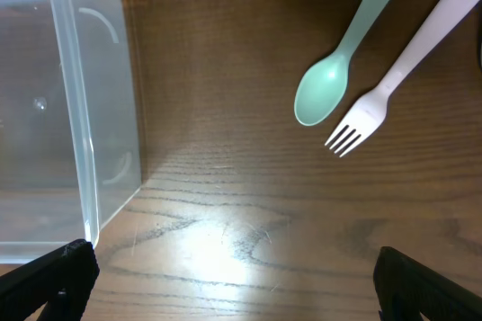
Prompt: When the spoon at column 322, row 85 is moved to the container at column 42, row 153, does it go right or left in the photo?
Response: left

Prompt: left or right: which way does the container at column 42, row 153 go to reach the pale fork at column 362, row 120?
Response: right

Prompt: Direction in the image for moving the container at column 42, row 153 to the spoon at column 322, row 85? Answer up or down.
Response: up

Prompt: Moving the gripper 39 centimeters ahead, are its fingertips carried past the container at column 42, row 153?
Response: yes

